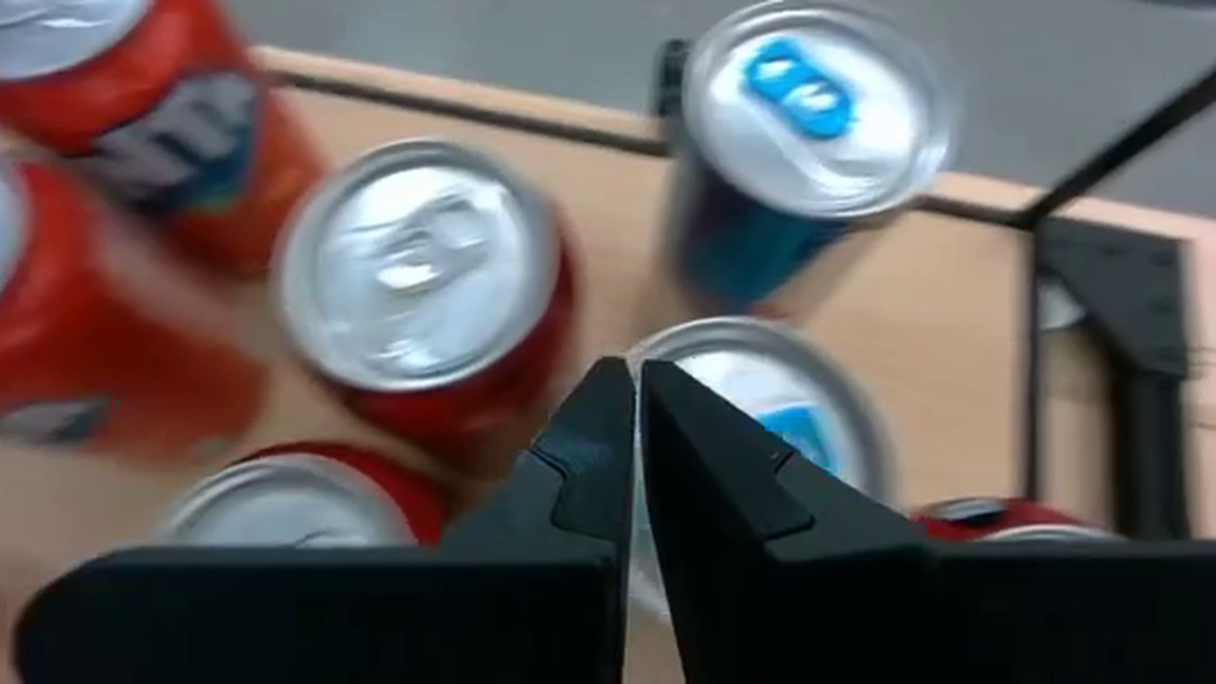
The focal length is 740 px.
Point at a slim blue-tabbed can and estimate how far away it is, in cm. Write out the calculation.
Position in the image: (813, 143)
Edge pixels: (672, 149), (937, 173)
Size in the image = √((937 − 672)² + (173 − 149)²) = 266 px
True size ≈ 5.2 cm
Depth = focal length × true size ÷ size in the image = 740 × 5.2 ÷ 266 = 14.5 cm
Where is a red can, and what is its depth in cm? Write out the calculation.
Position in the image: (427, 265)
Edge pixels: (298, 215), (572, 368)
Size in the image = √((572 − 298)² + (368 − 215)²) = 314 px
True size ≈ 6.6 cm
Depth = focal length × true size ÷ size in the image = 740 × 6.6 ÷ 314 = 15.6 cm
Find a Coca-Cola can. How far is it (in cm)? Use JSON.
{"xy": [968, 518], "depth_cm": 13.6}
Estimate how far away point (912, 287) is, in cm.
27.2
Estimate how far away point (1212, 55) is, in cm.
131.5
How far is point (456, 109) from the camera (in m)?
0.32
